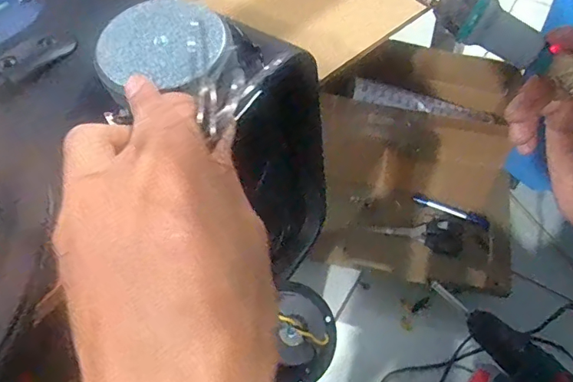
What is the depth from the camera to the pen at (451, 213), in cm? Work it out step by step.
Edges: (412, 196), (490, 225)
Real span parallel to the image plane: about 13.9 cm
Span in pixels = sqrt((490 - 412)^2 + (225 - 196)^2) = 83 px
Focal length: about 470 px
Distance from the camera = focal length * real span / span in pixels = 470 * 13.9 / 83 = 78.7 cm
